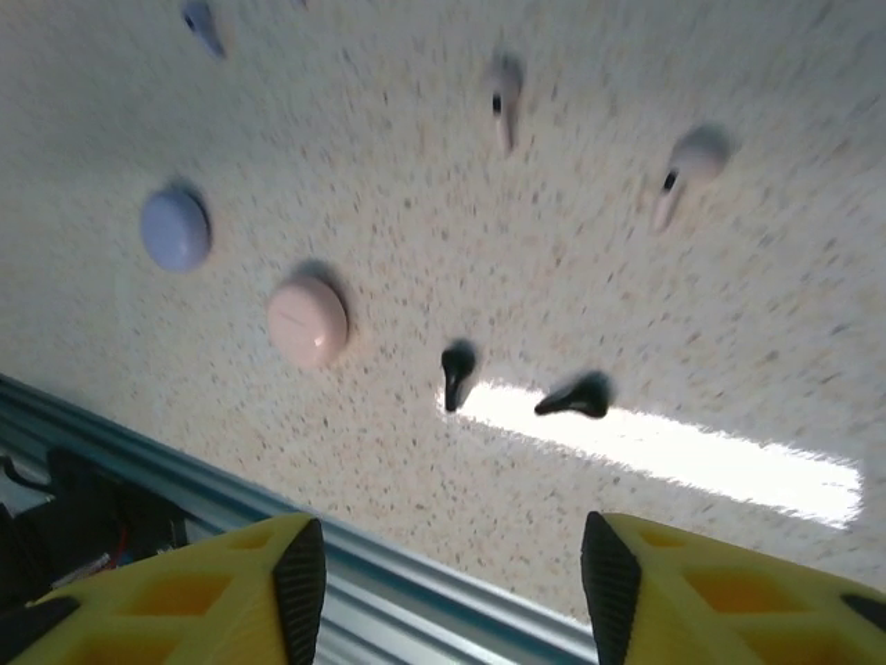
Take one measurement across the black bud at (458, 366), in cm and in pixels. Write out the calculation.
True size ≈ 3.3 cm
Endpoints: (458, 340), (458, 408)
Size in pixels = 408 - 340 = 68 px
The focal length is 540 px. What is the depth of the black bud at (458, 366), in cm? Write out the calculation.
Depth = focal length · true size / size in pixels = 540 · 3.3 / 68 = 26.2 cm
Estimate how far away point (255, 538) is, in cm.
8.0
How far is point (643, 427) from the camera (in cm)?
21.8
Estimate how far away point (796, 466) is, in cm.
19.2
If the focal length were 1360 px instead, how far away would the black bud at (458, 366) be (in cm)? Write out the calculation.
Depth = focal length · true size / size in pixels = 1360 · 3.3 / 68 = 66.0 cm
